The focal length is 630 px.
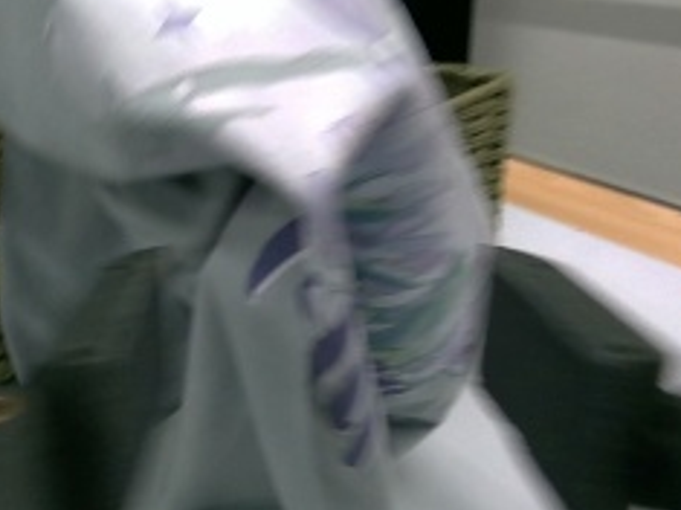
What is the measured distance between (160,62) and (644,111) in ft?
5.00

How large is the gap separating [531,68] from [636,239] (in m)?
1.26

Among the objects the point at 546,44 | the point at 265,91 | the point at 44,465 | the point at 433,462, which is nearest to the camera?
the point at 44,465

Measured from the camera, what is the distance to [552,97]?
1.57 m

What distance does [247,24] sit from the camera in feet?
0.35

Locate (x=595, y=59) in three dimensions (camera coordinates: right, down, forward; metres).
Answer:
(0.560, -0.435, 1.465)

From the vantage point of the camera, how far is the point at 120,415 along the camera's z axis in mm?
72

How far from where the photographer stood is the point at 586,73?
1.49m

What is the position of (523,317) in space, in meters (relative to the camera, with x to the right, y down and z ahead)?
(0.024, 0.008, 0.088)

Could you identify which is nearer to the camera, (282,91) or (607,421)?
(607,421)

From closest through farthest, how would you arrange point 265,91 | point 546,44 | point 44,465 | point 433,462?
point 44,465 < point 265,91 < point 433,462 < point 546,44

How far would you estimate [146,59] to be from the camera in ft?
0.34

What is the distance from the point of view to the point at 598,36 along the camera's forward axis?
1.44 metres

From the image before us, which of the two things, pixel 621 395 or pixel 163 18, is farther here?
pixel 163 18

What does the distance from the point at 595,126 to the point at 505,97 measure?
1.29 m

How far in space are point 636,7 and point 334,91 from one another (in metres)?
1.48

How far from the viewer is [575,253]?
0.41 meters

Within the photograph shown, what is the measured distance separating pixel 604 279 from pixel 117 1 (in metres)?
0.34

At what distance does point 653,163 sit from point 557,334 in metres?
1.56

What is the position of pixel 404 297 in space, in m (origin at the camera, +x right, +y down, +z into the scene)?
(0.016, 0.011, 0.171)

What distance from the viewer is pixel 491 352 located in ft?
0.32

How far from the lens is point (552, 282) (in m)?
0.09

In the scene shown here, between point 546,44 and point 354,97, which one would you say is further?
point 546,44
